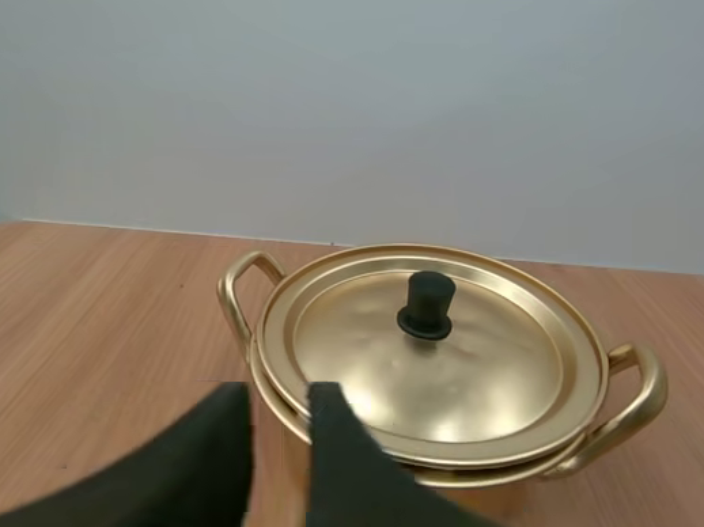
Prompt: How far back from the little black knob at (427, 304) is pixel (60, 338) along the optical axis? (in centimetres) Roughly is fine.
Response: 10 centimeters.

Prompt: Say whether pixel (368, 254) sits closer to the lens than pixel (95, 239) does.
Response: Yes.

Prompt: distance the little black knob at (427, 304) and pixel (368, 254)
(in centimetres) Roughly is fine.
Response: 8 centimeters.

